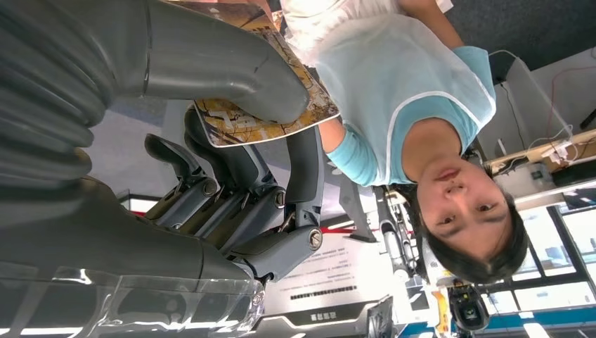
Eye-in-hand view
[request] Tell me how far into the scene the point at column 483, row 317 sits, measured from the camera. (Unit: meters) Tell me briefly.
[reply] Depth: 1.68 meters.
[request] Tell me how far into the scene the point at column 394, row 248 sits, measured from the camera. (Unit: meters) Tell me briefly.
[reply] Depth: 1.91 meters.
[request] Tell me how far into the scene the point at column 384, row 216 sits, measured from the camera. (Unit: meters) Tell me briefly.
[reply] Depth: 2.00 meters.
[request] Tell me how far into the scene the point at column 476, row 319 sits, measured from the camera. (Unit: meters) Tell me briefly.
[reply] Depth: 1.68 meters.
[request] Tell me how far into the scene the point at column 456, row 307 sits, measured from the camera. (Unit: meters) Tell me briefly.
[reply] Depth: 1.71 meters.
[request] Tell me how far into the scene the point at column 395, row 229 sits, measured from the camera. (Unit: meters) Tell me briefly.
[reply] Depth: 1.94 meters.
